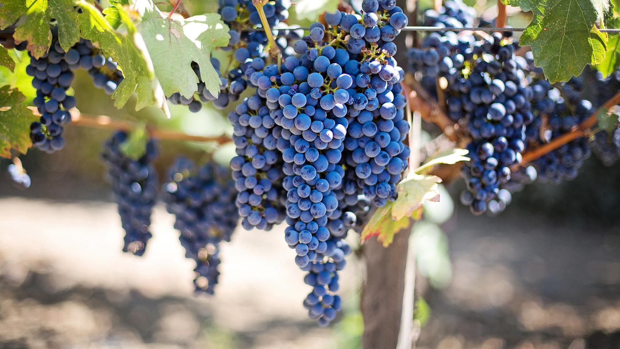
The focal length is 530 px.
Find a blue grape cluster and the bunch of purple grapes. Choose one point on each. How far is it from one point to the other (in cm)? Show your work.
Blue grape cluster: at (490, 115), depth ≈ 50.1 cm
Bunch of purple grapes: at (202, 215), depth ≈ 64.1 cm
Difference in the image plane ≈ 31.9 cm
Depth difference = 64.1 - 50.1 = 14.0 cm
Distance = sqrt(difference in the image plane^2 + depth difference^2) = sqrt(31.9^2 + 14.0^2) = 34.8 cm
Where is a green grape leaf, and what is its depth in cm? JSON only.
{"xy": [384, 225], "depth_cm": 48.4}
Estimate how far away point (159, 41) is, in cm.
42.5
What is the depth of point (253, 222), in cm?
45.1
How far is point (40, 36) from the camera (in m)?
0.441
